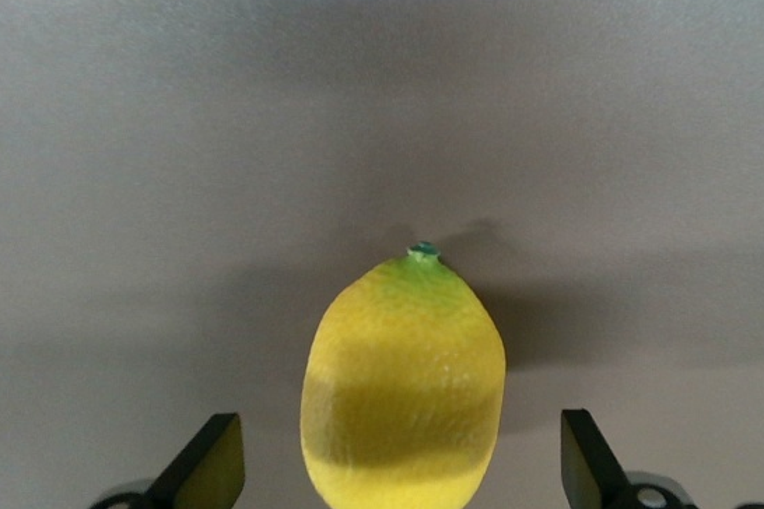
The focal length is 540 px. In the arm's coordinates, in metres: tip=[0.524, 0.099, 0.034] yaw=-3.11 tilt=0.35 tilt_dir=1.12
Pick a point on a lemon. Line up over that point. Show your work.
Lemon: pixel (403, 404)
Going straight down, the gripper lands at: (403, 418)
Offset right in the picture ≈ 0.005 m
Offset up in the picture ≈ 0.022 m
Picture right, in the arm's axes = (cos(yaw), sin(yaw)) = (cos(-3.11), sin(-3.11)) = (-1.000, -0.032)
Picture up, in the arm's axes = (-sin(yaw), cos(yaw)) = (0.032, -1.000)
Move = offset right · picture right + offset up · picture up = 0.005 · (-1.000, -0.032) + 0.022 · (0.032, -1.000) = (-0.004, -0.022) m
Goal = tip + move = (0.524, 0.099) + (-0.004, -0.022) = (0.520, 0.077) m
Length of the move = √((-0.004)² + (-0.022)²) = 0.022 m
Lined up already (within 0.02 m)? 0.022 ≥ 0.02, so no
